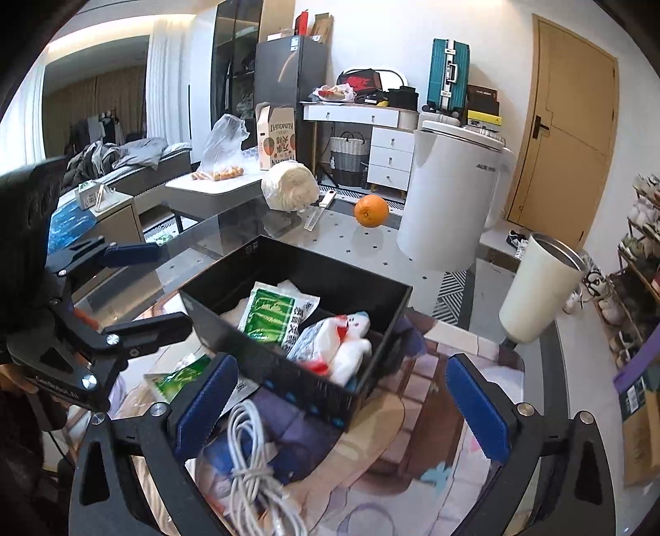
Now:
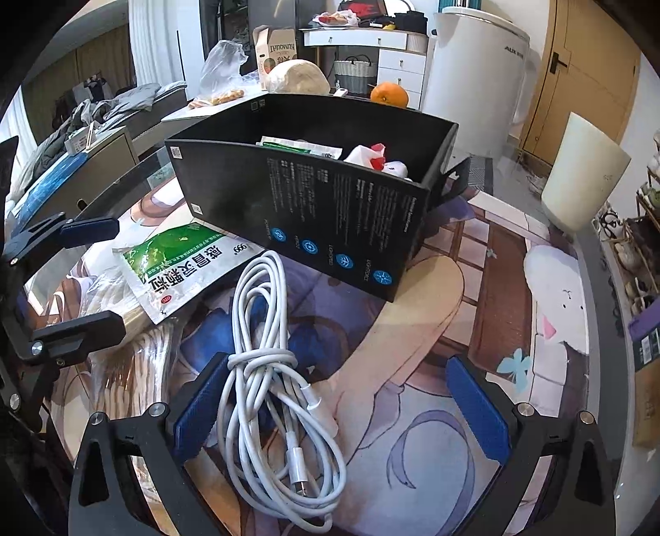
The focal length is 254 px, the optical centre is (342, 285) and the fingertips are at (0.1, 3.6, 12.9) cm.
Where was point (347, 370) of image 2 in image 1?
[312, 477]
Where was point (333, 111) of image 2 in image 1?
[314, 266]
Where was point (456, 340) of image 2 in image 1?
[391, 459]
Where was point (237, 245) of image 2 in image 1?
[239, 383]
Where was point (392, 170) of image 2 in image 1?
[356, 326]
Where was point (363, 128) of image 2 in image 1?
[338, 281]
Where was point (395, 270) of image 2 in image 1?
[346, 420]
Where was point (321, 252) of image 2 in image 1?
[298, 401]
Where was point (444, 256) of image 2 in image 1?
[392, 395]
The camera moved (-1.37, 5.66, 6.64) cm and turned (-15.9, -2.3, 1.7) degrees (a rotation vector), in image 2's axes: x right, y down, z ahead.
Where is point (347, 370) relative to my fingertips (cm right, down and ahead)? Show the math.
Match in image 1: (312, 477)
Lens distortion: too large to triangulate
Estimated depth ≈ 11.7 cm
Right of the camera ≈ 0.2 cm
Down from the camera ≈ 4.1 cm
From the fingertips = (right, down, depth) − fingertips = (0.2, 4.1, 11.7) − (0.1, 3.6, 12.9) = (0.1, 0.5, -1.2) cm
Would the fingertips close on that exact spot? yes
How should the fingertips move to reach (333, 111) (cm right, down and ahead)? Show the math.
Match in image 1: (314, 266)
Lens distortion: too large to triangulate
Estimated depth ≈ 17.6 cm
Right of the camera ≈ -0.8 cm
Down from the camera ≈ -14.5 cm
From the fingertips = (right, down, depth) − fingertips = (-0.8, -14.5, 17.6) − (0.1, 3.6, 12.9) = (-0.9, -18.1, 4.7) cm
Would the fingertips close on that exact spot? no
